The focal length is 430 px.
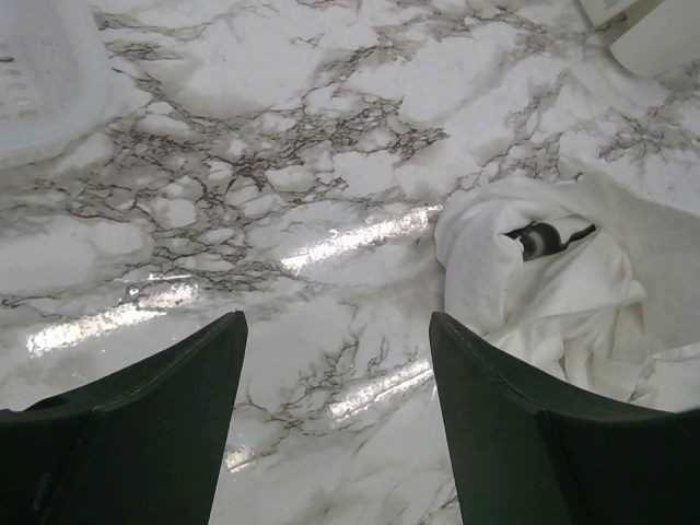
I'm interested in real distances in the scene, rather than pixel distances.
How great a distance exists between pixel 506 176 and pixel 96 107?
361 millimetres

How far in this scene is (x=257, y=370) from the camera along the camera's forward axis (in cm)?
31.9

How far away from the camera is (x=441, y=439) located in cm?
36.5

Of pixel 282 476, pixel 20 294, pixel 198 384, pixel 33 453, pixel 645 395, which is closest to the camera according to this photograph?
pixel 33 453

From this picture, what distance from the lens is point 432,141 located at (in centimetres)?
40.6

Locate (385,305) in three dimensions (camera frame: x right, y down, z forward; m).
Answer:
(0.028, 0.032, 0.364)

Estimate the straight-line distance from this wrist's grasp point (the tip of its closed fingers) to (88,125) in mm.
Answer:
160

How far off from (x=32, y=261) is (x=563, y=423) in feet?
1.068

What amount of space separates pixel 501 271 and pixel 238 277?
0.197 metres

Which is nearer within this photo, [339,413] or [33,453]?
[33,453]

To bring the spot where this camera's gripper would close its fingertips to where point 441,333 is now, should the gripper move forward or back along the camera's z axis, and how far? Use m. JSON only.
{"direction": "back", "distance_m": 0.018}

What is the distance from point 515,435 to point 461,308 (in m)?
0.277

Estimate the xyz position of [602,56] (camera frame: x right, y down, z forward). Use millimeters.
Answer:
(303, -257, 515)

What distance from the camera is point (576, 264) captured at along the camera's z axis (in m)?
0.326

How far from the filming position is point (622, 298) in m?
0.342

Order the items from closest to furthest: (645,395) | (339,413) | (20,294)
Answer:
(20,294)
(339,413)
(645,395)

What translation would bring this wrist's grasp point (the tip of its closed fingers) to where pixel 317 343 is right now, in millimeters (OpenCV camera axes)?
(-21, 41, 189)

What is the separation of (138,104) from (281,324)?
19.5 centimetres

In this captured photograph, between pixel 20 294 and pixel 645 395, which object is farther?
pixel 645 395

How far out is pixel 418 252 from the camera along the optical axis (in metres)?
0.383

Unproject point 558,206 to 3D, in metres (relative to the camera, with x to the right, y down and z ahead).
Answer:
(0.167, -0.050, 0.347)

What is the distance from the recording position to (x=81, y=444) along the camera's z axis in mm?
61

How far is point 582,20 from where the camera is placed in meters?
0.512

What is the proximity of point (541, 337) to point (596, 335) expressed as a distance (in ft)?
0.289

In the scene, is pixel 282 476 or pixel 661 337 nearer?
pixel 282 476

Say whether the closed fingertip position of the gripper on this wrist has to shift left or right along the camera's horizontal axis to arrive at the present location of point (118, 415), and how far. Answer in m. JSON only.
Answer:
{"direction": "left", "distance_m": 0.032}

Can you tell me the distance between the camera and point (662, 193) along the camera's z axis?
0.520 meters
